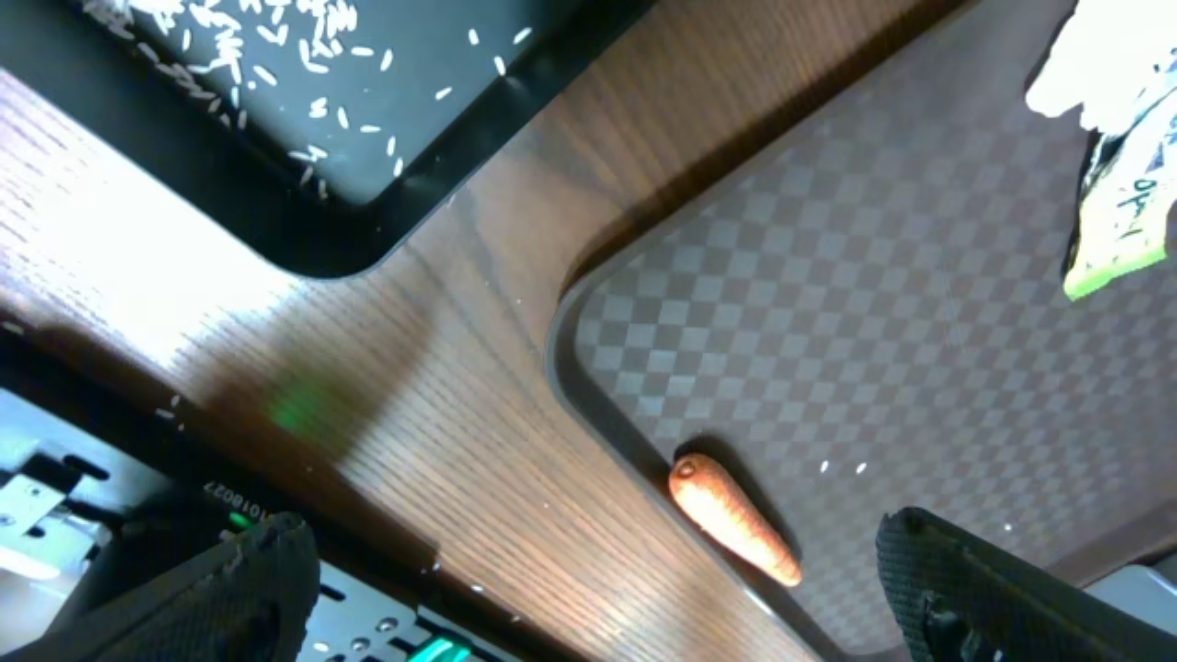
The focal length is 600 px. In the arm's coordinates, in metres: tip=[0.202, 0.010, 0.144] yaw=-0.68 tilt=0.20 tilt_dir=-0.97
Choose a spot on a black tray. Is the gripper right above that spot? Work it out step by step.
Black tray: pixel (324, 239)
Where the gripper would land: (514, 226)
Error right in the picture ≈ -0.063 m
Error up in the picture ≈ 0.005 m (measured in the arm's xy plane; from this camera angle, the point appears below the landing spot)
Picture right, in the arm's axes = (cos(yaw), sin(yaw)) = (cos(-0.68), sin(-0.68)) = (0.778, -0.629)
Picture up, in the arm's axes = (-sin(yaw), cos(yaw)) = (0.629, 0.778)
Move = error right × picture right + error up × picture up = -0.063 × (0.778, -0.629) + 0.005 × (0.629, 0.778) = (-0.046, 0.044) m
Target = tip + move = (0.202, 0.010) + (-0.046, 0.044) = (0.156, 0.054) m
Distance to move = √((-0.046)² + 0.044²) = 0.064 m
Lined up (within 0.02 m)? 0.064 ≥ 0.02, so no
